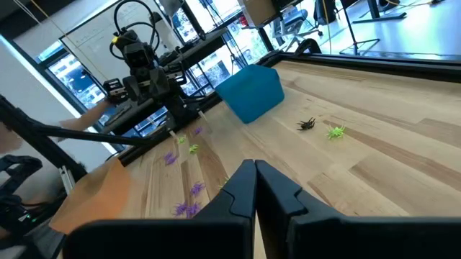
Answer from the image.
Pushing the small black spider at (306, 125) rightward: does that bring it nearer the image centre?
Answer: no
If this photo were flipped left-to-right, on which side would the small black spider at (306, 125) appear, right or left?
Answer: left
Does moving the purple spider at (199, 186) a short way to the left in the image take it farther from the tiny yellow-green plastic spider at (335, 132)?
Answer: yes
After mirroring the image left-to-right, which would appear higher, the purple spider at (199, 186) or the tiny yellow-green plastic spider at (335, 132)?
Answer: the tiny yellow-green plastic spider
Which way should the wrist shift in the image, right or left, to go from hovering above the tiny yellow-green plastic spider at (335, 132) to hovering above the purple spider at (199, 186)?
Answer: left
